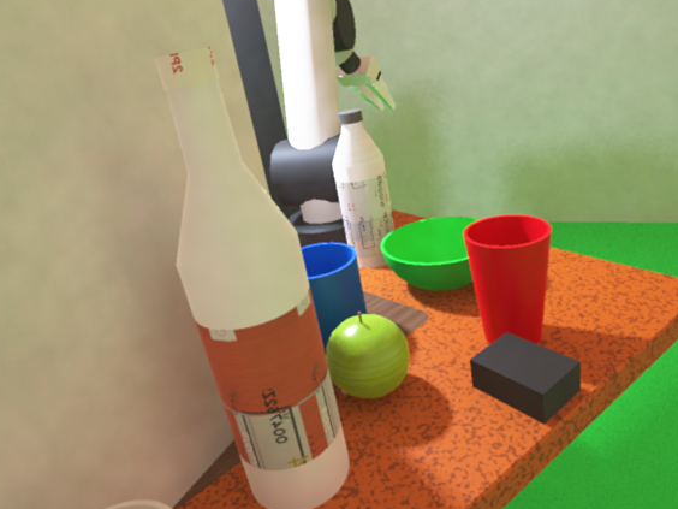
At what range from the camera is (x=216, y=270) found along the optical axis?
0.28m

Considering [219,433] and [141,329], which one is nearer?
[141,329]

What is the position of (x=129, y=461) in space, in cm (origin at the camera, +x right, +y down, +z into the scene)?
(-14.0, 13.8, 34.3)

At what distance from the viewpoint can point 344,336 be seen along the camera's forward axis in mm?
427

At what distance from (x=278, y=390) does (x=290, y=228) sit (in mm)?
100

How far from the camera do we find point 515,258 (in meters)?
0.42

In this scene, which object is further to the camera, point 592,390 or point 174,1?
point 592,390

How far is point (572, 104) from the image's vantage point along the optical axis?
230.2cm

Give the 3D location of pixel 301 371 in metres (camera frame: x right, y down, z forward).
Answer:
(-0.024, 0.073, 0.319)

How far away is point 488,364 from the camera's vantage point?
41.7 centimetres

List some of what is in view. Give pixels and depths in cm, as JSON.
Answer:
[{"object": "block", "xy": [525, 376], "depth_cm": 39.6}, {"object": "bottle", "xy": [362, 190], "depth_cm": 64.1}, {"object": "cup", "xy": [510, 273], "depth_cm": 43.1}, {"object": "bowl", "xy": [430, 249], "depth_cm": 66.1}]

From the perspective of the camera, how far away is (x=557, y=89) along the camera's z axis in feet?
7.56

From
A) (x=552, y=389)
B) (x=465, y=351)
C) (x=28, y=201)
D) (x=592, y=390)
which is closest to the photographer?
(x=28, y=201)

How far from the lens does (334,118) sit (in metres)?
0.75

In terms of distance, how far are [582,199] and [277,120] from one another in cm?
190.6

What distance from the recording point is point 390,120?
8.942 ft

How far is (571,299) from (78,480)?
0.47m

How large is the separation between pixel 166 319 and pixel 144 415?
2.61 inches
